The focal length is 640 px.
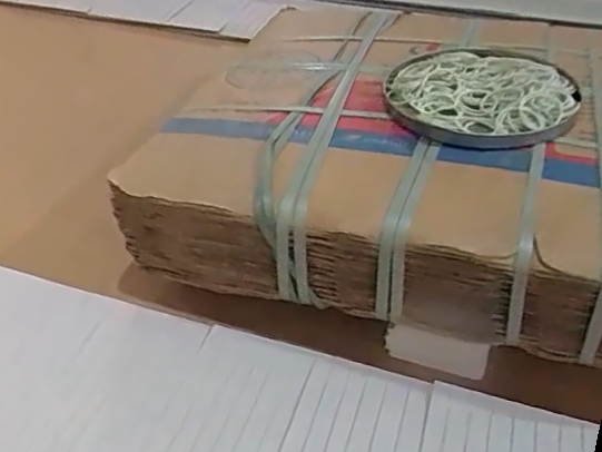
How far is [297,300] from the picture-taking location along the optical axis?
21.01 inches

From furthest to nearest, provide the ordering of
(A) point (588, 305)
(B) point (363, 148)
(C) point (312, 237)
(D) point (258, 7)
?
(D) point (258, 7)
(B) point (363, 148)
(C) point (312, 237)
(A) point (588, 305)

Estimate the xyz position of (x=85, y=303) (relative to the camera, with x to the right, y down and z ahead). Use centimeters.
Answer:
(-19.5, 7.0, 57.9)

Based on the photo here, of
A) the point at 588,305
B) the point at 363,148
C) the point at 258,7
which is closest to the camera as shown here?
the point at 588,305

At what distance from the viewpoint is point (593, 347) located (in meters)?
0.453

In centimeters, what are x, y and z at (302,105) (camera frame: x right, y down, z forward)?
(0.1, -11.3, 60.2)

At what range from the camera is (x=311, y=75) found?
0.660 meters

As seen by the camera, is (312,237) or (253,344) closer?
(312,237)

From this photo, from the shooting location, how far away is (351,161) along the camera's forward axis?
0.526 meters

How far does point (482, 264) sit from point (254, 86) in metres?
0.320

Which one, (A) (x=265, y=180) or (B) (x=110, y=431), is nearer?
(B) (x=110, y=431)

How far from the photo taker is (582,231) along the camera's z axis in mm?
444

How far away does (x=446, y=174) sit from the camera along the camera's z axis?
0.503 meters

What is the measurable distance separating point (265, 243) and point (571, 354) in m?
0.240

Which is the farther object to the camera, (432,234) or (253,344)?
(253,344)

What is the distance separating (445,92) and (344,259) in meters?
0.191

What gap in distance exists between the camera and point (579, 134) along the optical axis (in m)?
0.526

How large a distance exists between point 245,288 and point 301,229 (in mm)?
93

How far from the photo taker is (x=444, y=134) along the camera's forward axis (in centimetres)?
52.8

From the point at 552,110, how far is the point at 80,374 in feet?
1.429

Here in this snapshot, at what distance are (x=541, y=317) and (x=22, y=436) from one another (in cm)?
38.1

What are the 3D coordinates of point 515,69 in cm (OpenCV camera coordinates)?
(19.6, -14.3, 58.6)

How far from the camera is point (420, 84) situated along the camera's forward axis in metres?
0.581
